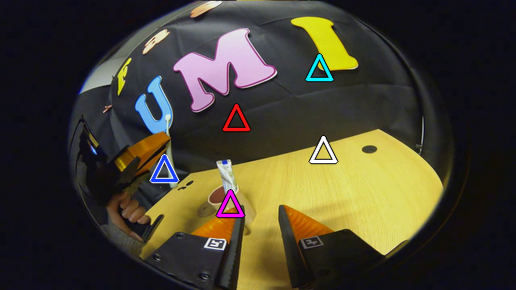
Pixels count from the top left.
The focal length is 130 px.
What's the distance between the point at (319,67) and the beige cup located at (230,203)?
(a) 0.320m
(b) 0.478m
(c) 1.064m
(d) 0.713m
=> (b)
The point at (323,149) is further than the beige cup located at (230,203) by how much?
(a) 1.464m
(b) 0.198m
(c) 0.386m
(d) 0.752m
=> (b)
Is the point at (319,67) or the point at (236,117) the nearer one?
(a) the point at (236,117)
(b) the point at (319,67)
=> (b)
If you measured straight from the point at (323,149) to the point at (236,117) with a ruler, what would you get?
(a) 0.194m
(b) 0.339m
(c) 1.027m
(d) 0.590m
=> (b)
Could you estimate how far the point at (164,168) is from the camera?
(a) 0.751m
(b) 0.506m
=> (a)
